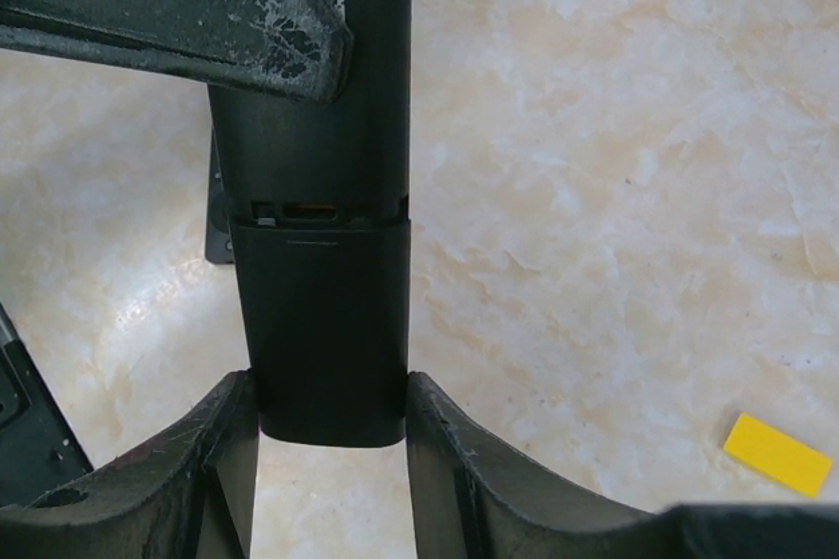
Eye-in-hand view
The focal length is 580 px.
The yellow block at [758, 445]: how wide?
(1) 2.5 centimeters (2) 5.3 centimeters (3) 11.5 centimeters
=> 1
